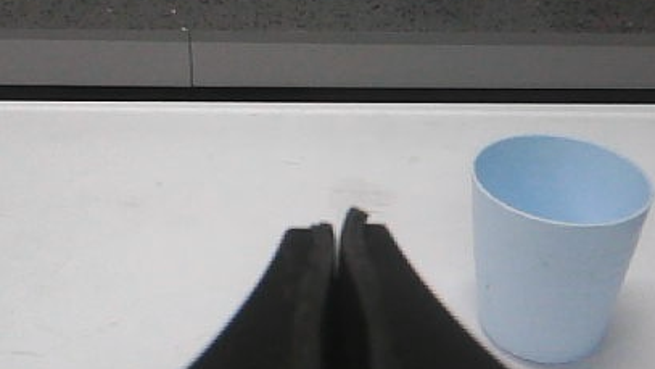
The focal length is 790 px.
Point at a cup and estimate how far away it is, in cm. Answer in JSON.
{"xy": [559, 247], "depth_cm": 31.7}
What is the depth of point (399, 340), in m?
0.084
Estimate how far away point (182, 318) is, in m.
0.379
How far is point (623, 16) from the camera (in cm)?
56.7
